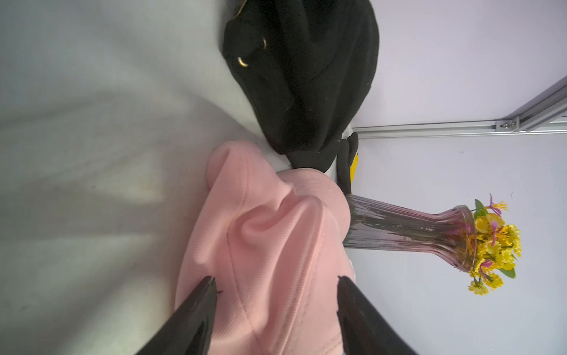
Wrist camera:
Operator: After turning the printed photo 360 degrees, which side of the pink cap at column 268, row 234 is the vase on, right or left? Return JSON.
Robot: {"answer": "right"}
Operator: Suppose you skip the vase except when it is farther from the camera than the pink cap at column 268, row 234. Do you skip the vase? Return JSON.
Robot: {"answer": "no"}
Operator: To approach the vase, should a gripper at the image's centre head left or right in the picture? Return JSON.
Robot: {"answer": "right"}
Operator: In a re-render with exponential distance fog, which would show weaker contrast, the pink cap at column 268, row 234 or the vase? Return JSON.
Robot: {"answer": "the vase"}
